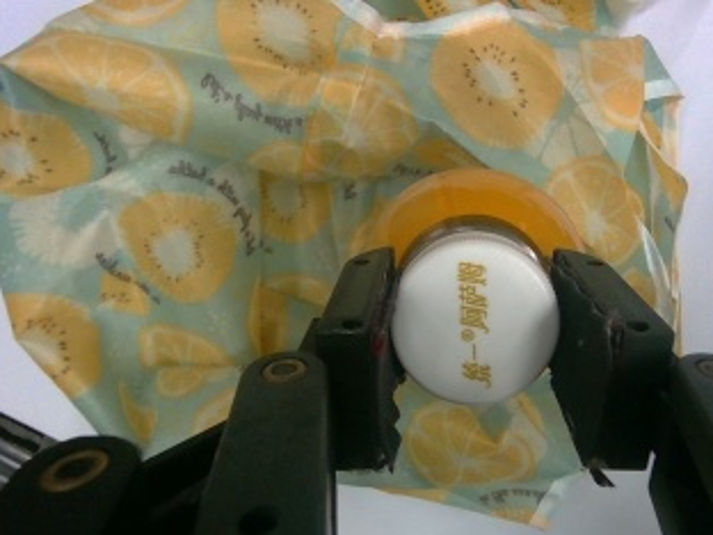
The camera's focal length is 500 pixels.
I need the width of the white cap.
Approximately 3.0 centimetres.

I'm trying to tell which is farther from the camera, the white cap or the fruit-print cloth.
Looks like the fruit-print cloth.

